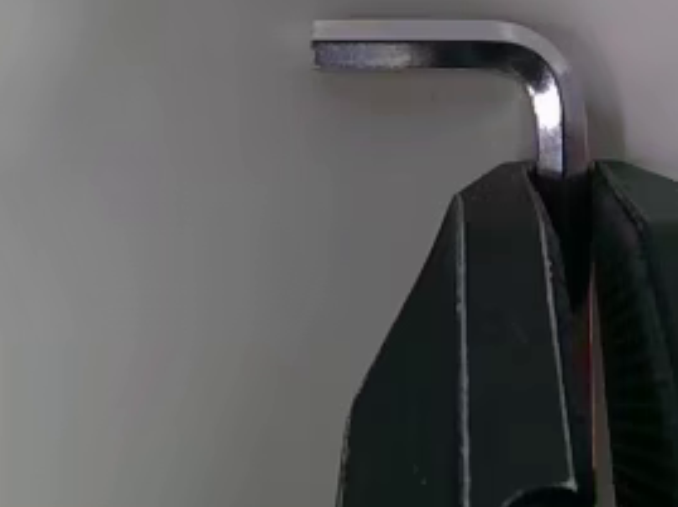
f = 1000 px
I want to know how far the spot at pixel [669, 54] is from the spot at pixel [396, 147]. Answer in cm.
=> 2.9 cm.
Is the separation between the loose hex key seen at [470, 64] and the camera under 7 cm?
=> No.
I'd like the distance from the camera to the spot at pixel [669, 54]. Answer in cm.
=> 9.8 cm.
